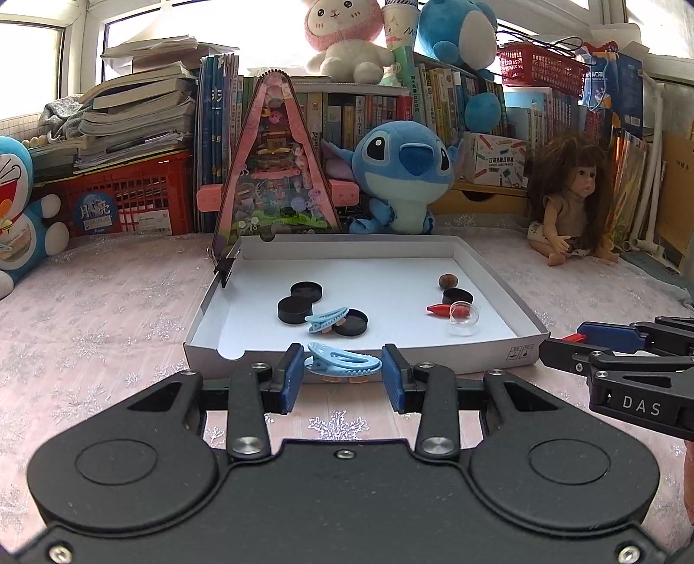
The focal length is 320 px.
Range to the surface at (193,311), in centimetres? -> Roughly 30.4 centimetres from the viewpoint.
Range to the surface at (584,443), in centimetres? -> Roughly 4.9 centimetres from the viewpoint.
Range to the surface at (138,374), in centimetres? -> Roughly 22.0 centimetres from the viewpoint.
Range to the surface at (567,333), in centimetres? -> Roughly 29.6 centimetres from the viewpoint.
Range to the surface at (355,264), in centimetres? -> Roughly 41.8 centimetres from the viewpoint.
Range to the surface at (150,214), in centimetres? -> Roughly 45.7 centimetres from the viewpoint.
